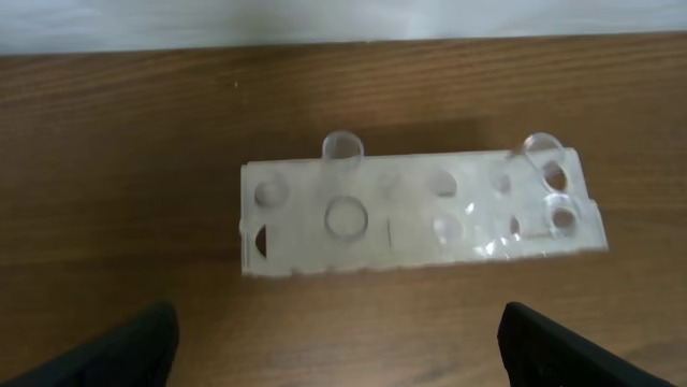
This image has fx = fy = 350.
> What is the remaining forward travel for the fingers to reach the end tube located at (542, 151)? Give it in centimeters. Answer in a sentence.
To be level with the end tube located at (542, 151), the gripper must still advance 11.6 centimeters.
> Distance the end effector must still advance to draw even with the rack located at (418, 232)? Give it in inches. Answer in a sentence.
The remaining forward travel before the fingers are even with the rack located at (418, 232) is 3.1 inches.
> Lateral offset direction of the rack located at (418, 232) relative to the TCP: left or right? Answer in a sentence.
To center on the rack located at (418, 232), the arm must translate right.
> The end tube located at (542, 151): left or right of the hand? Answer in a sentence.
To center on the end tube located at (542, 151), the arm must translate right.
